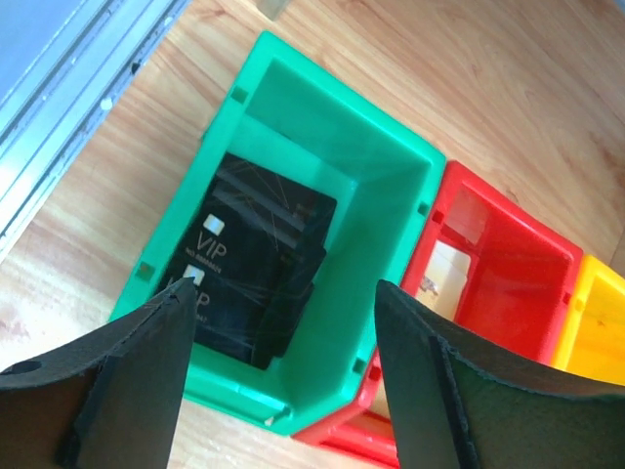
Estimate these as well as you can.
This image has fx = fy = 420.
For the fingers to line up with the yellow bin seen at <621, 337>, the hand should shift 10.3 inches right.
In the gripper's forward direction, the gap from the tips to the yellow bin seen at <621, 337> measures 2.6 inches.
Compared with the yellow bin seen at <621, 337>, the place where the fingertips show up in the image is higher.
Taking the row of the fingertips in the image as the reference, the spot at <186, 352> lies below it.
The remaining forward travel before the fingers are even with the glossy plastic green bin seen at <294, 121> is 5.2 inches.
